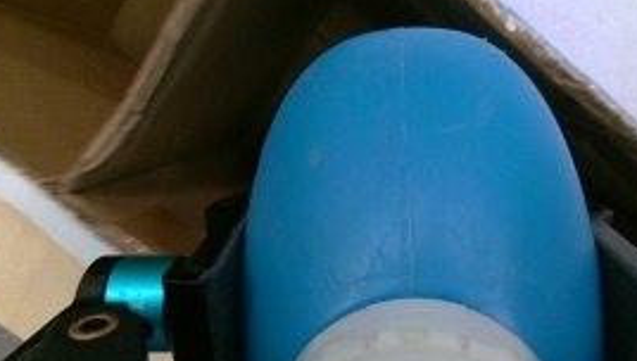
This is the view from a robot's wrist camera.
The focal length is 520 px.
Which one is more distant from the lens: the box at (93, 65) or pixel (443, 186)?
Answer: The box at (93, 65)
